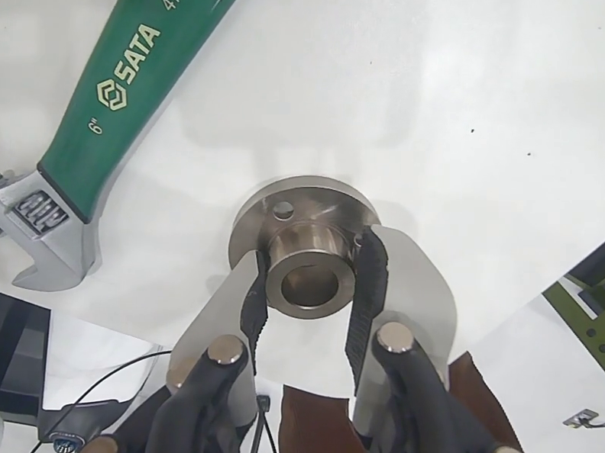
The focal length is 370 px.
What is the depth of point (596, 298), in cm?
86.5
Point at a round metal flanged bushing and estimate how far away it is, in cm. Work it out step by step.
Position in the image: (305, 221)
Edges: (275, 308), (322, 176)
Apparent size = sqrt((322 - 275)^2 + (308 - 176)^2) = 140 px
Physical size ≈ 4.5 cm
Depth = focal length * physical size / apparent size = 370 * 4.5 / 140 = 11.9 cm
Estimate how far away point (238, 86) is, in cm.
9.8
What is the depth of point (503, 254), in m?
0.14
